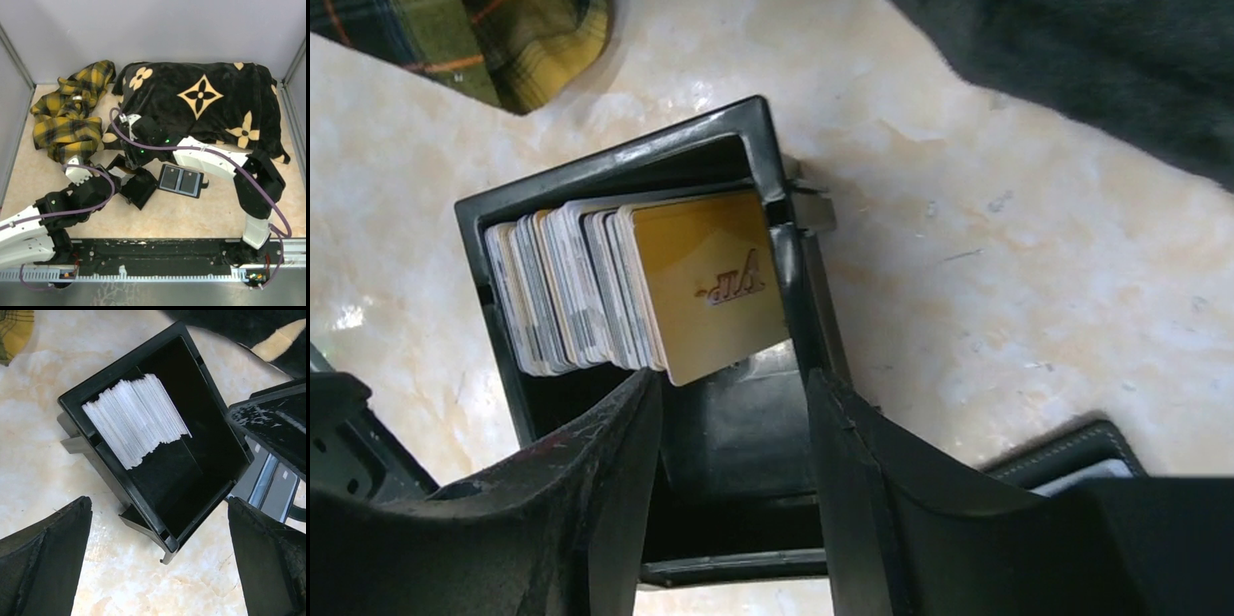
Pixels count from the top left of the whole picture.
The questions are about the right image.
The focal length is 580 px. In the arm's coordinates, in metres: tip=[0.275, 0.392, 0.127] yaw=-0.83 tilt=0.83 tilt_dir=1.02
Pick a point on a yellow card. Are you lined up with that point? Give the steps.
Yellow card: pixel (712, 280)
Where the gripper would land if lowered straight down: (795, 338)
Offset right in the image ≈ -0.023 m
Offset up in the image ≈ 0.022 m
Image right, in the arm's axes = (cos(yaw), sin(yaw)) = (cos(-0.83), sin(-0.83)) = (0.675, -0.738)
Image up, in the arm's axes = (-sin(yaw), cos(yaw)) = (0.738, 0.675)
Move = offset right × image right + offset up × image up = -0.023 × (0.675, -0.738) + 0.022 × (0.738, 0.675) = (0.001, 0.032) m
Goal = tip + move = (0.275, 0.392) + (0.001, 0.032) = (0.276, 0.424) m
Distance to move = √(0.001² + 0.032²) = 0.032 m
Lined up (within 0.02 m)? 0.032 ≥ 0.02, so no
